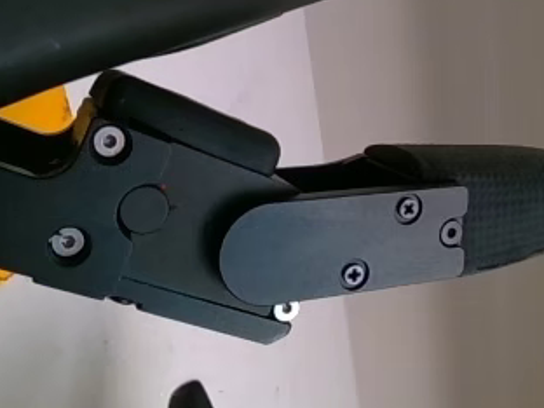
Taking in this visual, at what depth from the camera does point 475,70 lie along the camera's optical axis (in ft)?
1.947

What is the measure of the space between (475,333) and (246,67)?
1.266ft

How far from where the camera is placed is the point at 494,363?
70.1 cm

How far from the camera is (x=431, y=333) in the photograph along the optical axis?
0.712m

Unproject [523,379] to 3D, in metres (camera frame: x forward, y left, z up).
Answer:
(0.696, -0.254, -0.175)

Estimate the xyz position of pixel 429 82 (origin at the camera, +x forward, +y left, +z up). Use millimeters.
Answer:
(611, -144, 111)

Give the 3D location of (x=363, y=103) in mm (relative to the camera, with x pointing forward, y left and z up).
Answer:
(641, -87, 96)

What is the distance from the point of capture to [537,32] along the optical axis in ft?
1.841

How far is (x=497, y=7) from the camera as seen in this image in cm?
56.5

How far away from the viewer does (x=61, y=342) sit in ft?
0.816

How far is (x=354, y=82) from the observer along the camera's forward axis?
637mm

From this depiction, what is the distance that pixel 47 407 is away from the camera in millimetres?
238

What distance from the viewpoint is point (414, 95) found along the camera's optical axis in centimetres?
62.1
